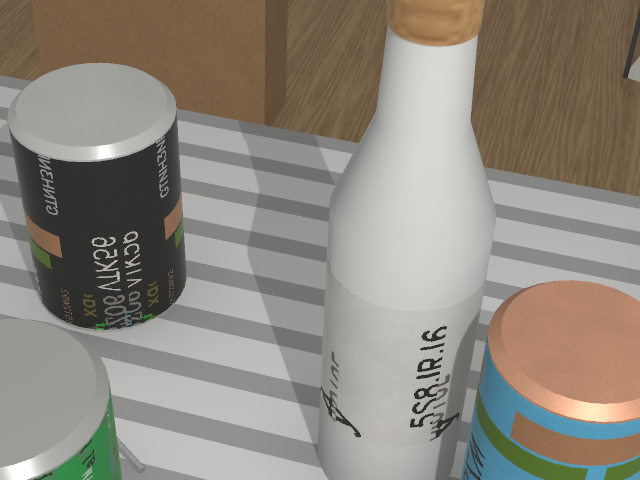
depth to the can located at <101, 193>: 19.2 inches
viewer distance to point <155, 27>: 77.1 inches
point <303, 329> depth: 21.7 inches
range point <517, 325> to the can located at <101, 193>: 7.7 inches
Distance (point <155, 27>, point <336, 33>): 19.8 inches
depth margin point <98, 280> over point <517, 325>: 5.3 inches
farther of point <230, 286> and point <450, 296>: Point <230, 286>
point <230, 286> to point <303, 329> straight line: 1.9 inches
